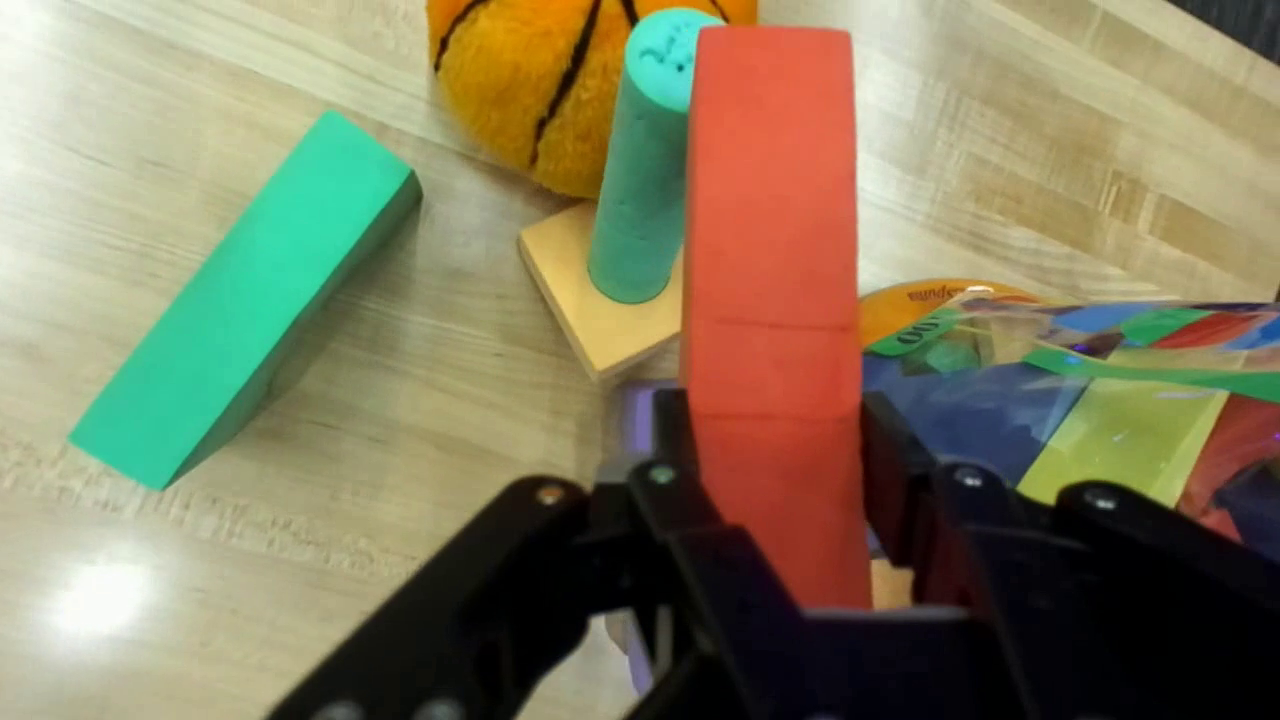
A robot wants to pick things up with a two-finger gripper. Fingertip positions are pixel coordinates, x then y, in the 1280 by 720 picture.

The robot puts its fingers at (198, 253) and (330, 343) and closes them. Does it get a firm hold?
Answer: Yes

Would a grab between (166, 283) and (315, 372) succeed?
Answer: Yes

